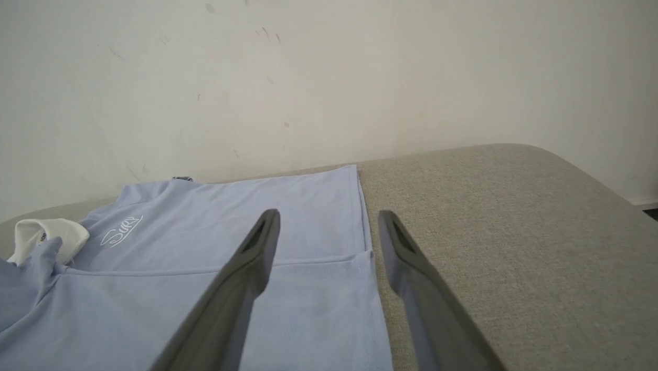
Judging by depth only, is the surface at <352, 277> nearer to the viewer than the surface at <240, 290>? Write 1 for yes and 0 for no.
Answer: 0
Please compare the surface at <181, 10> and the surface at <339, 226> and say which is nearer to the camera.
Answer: the surface at <339, 226>
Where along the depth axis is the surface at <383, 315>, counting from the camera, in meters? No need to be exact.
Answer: 0.20 m
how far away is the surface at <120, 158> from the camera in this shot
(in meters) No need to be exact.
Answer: 0.58 m
